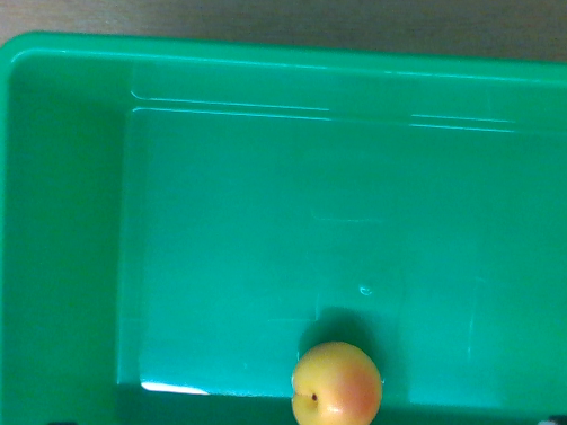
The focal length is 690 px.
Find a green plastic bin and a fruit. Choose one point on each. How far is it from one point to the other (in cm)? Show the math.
Green plastic bin: pixel (209, 209), depth ≈ 47.5 cm
Fruit: pixel (337, 380), depth ≈ 43.5 cm
Gap in the image plane ≈ 13.8 cm
Depth gap = 47.5 - 43.5 = 4.0 cm
Straight-line distance = sqrt(gap in the image plane^2 + depth gap^2) = sqrt(13.8^2 + 4.0^2) = 14.4 cm
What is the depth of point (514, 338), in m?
0.48
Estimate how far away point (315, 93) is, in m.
0.40
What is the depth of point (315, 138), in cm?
46.7
